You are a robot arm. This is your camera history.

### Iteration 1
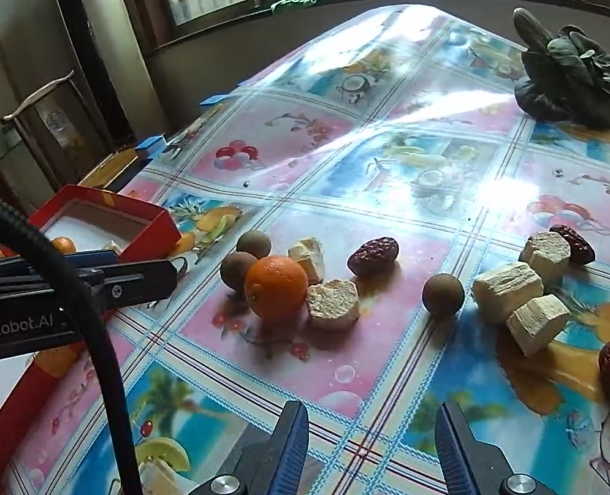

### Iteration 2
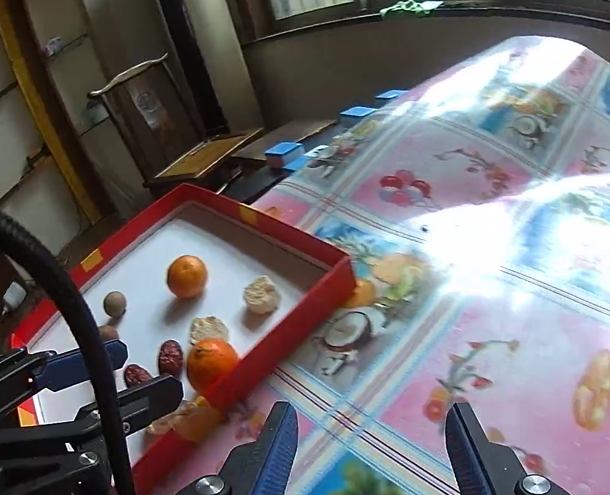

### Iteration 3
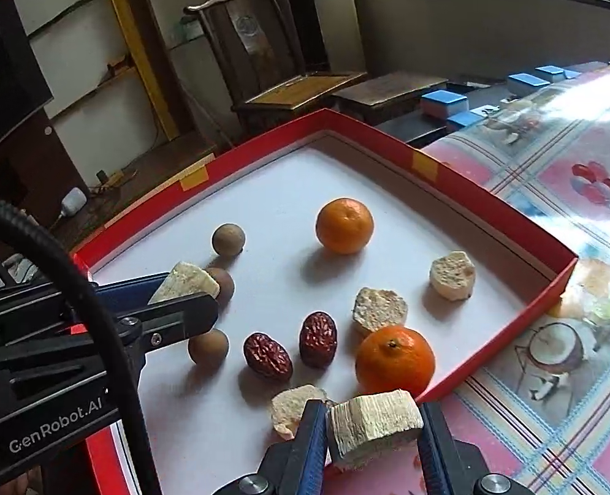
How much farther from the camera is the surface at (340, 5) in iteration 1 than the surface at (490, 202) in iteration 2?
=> 0.905 m
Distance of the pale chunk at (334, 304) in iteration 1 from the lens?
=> About 0.188 m
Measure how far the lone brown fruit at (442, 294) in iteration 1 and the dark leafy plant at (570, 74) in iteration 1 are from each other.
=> About 0.326 m
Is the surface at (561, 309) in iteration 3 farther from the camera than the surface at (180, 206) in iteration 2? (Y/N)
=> N
